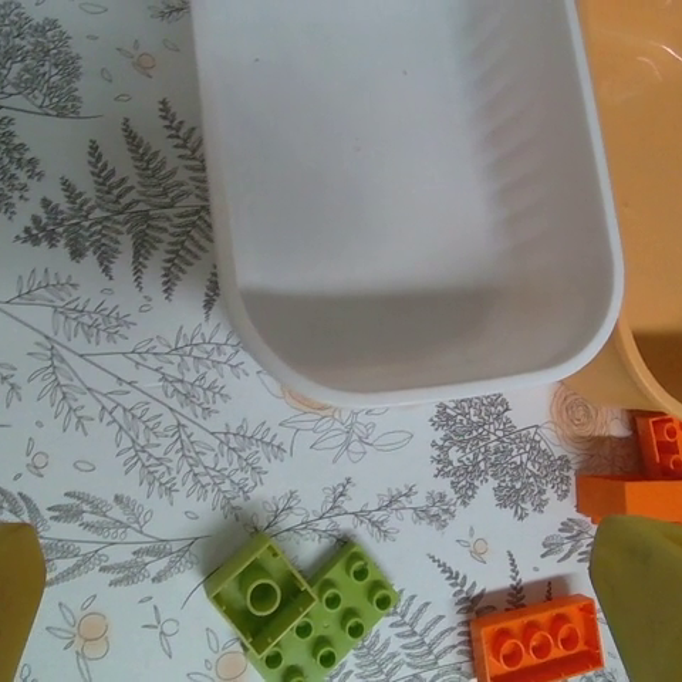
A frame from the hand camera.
Which side of the orange brick seen at (543, 642) is its near side to the gripper, left or right, as the camera sees it?
left

If you cut out the orange brick seen at (543, 642) and the lime green brick seen at (262, 596) and pasted them in a row reversing their left-to-right order, which would be leftmost, the orange brick seen at (543, 642) or the lime green brick seen at (262, 596)?
the orange brick

In a top-bottom mirrored copy of this photo, which side shows the orange tub seen at (672, 60), left or right?
right

